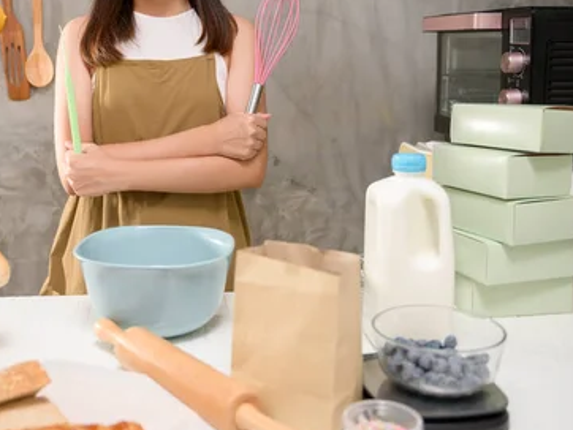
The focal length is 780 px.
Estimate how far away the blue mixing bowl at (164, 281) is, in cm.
98.8
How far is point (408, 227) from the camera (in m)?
0.984
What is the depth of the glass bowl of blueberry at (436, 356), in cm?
82.8
